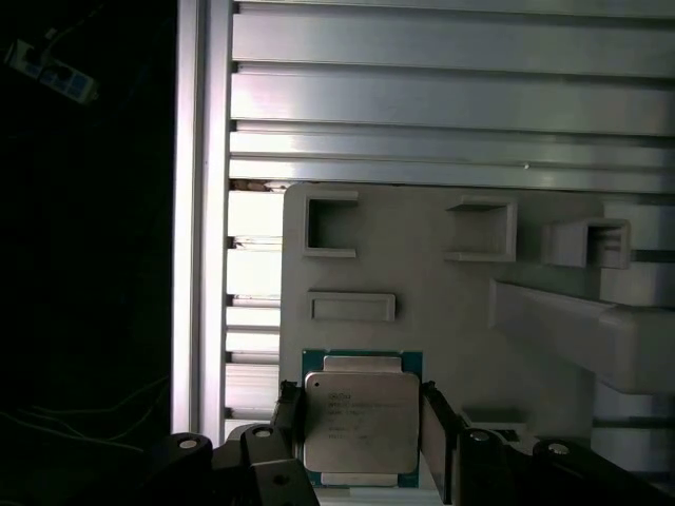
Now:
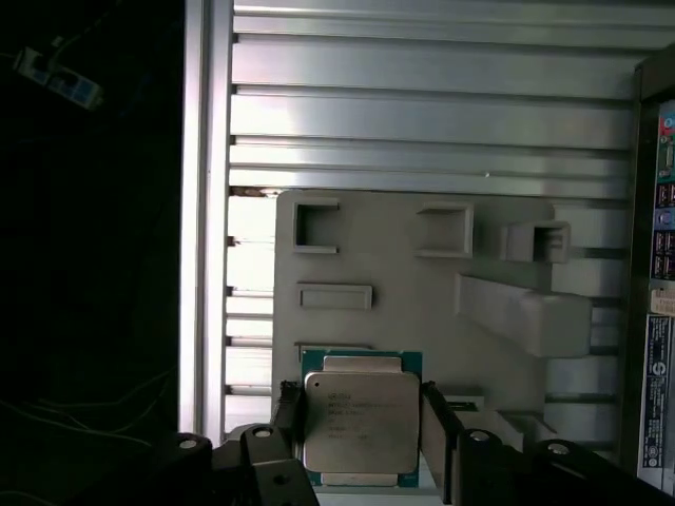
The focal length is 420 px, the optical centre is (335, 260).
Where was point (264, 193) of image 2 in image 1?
[269, 187]
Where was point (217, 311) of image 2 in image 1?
[216, 321]
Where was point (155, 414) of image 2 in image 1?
[153, 421]
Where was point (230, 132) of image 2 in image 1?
[230, 116]
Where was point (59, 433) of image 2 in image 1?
[53, 441]
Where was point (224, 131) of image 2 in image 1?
[223, 115]
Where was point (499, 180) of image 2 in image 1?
[539, 172]
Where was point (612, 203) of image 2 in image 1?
[667, 199]
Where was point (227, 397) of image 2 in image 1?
[227, 419]
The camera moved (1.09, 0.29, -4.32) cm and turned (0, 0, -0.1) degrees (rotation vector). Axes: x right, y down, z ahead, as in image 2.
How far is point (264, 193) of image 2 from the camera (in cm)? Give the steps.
In image 1: (269, 187)
Lens distortion: small
Without the rotation = (269, 187) rotated by (0, 0, 0.1) degrees = (269, 187)
Disparity in y = 187 - 193 = -6 px, too small to triangulate
Estimated depth ≈ 33.4 cm
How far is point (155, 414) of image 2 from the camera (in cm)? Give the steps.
In image 1: (153, 421)
Lens distortion: small
Without the rotation = (153, 421) rotated by (0, 0, 0.1) degrees = (153, 421)
Disparity in y = 421 - 414 = 7 px, too small to triangulate
Estimated depth ≈ 117.0 cm
